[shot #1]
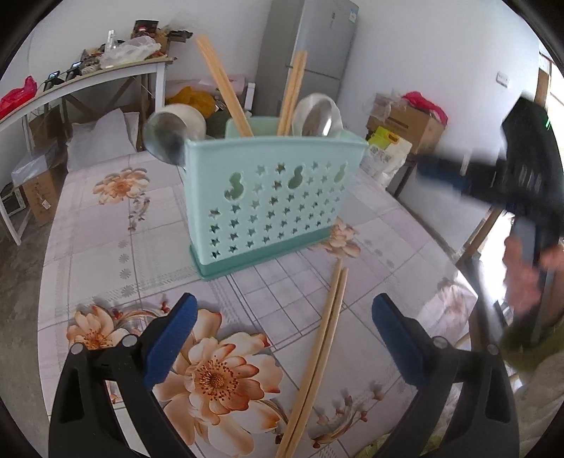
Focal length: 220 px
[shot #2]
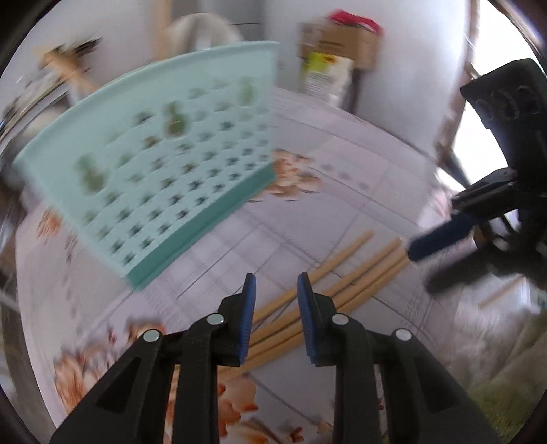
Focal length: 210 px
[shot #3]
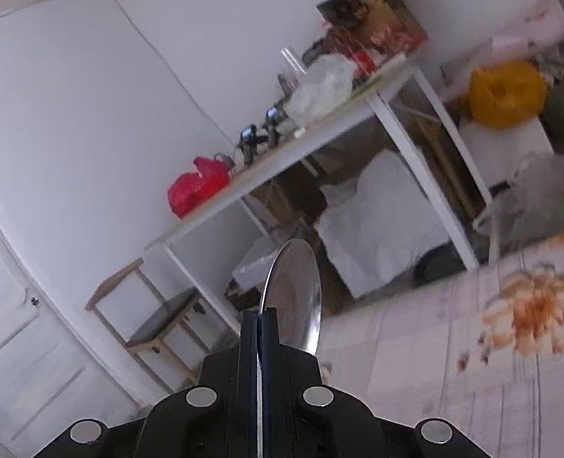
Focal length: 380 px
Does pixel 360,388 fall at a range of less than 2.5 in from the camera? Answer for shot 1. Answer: no
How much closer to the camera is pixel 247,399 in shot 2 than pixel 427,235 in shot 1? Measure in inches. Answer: 10.8
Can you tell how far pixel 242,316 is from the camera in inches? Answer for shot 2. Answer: 3.2
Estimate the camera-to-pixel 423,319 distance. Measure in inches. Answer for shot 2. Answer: 4.9
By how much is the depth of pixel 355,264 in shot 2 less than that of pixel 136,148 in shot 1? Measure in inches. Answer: 38.1
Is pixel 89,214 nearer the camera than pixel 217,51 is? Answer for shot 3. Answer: yes
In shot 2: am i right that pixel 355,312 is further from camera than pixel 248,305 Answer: yes
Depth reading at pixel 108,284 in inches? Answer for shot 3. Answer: 72.5
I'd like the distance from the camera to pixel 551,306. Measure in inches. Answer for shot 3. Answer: 11.6
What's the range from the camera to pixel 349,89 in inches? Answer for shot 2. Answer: 47.6
